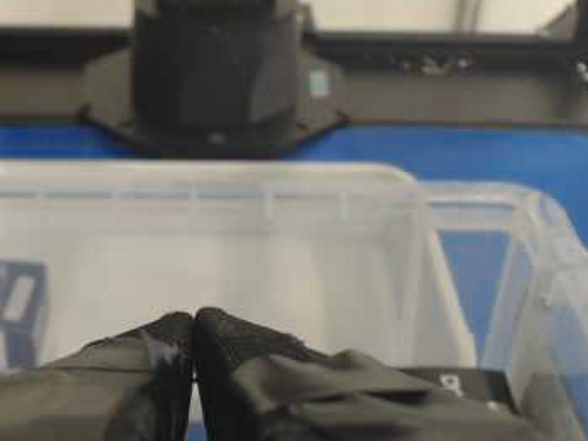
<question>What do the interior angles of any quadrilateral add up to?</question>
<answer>The interior angles of a quadrilateral add up to 360 degrees.</answer>
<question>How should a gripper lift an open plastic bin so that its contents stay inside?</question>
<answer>Keep it level and lift slowly</answer>
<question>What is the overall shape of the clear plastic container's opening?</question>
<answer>Rectangular with rounded corners</answer>
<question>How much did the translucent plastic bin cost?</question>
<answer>The photo can't tell us what the bin cost.</answer>
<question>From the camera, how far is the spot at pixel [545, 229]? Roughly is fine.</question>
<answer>Approximately 43 cm.</answer>
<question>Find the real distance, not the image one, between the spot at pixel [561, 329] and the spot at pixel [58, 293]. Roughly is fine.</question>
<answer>21 cm</answer>
